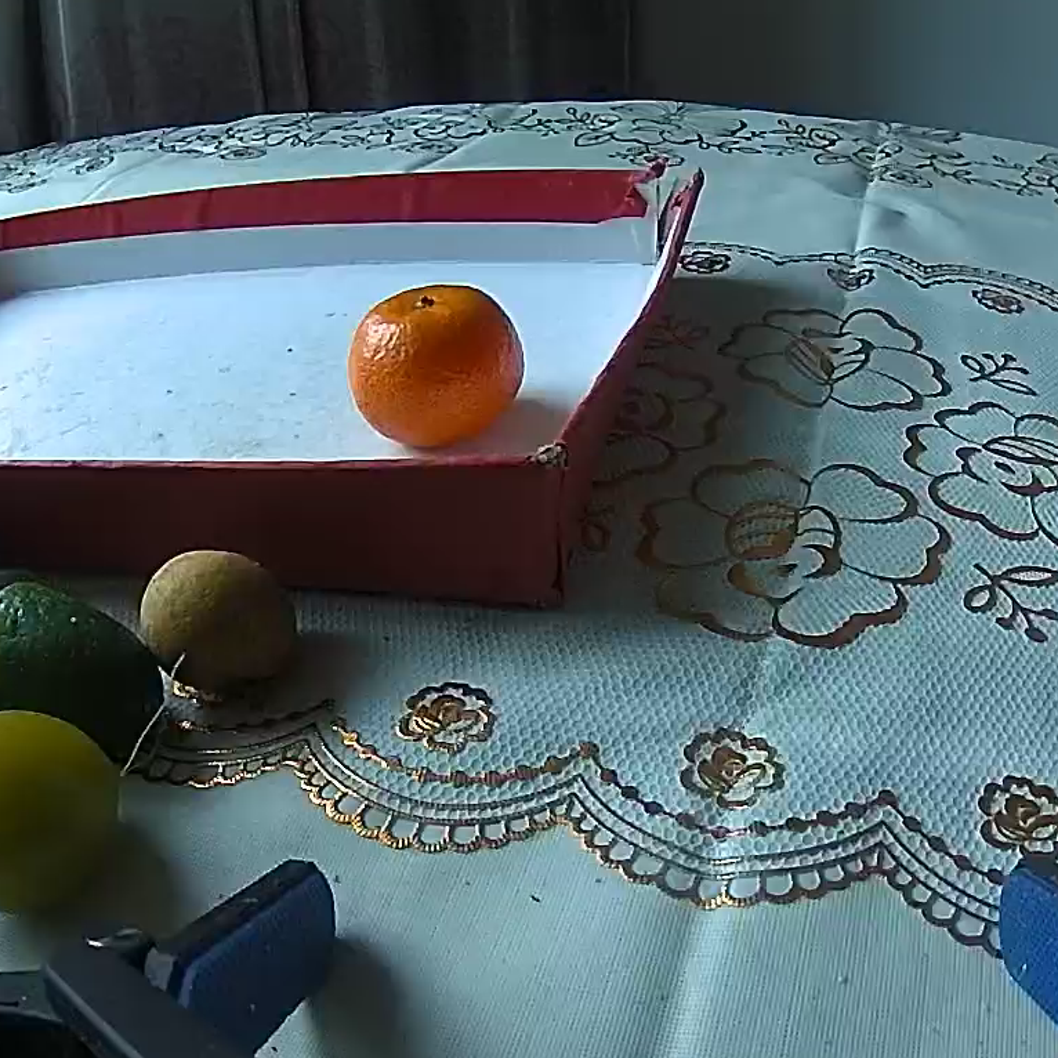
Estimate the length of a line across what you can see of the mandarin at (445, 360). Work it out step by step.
Physical size ≈ 4.3 cm
Edge pixels: (350, 391), (518, 338)
Size in the image = √((518 − 350)² + (391 − 338)²) = 176 px
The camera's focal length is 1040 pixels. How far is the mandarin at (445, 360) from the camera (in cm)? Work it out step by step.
Distance from the camera = focal length × physical size / size in the image = 1040 × 4.3 / 176 = 25.4 cm
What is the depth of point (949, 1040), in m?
0.14
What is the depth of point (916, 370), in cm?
29.0
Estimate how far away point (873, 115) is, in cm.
105.1
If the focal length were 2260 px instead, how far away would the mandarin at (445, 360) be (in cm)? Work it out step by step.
Distance from the camera = focal length × physical size / size in the image = 2260 × 4.3 / 176 = 55.2 cm
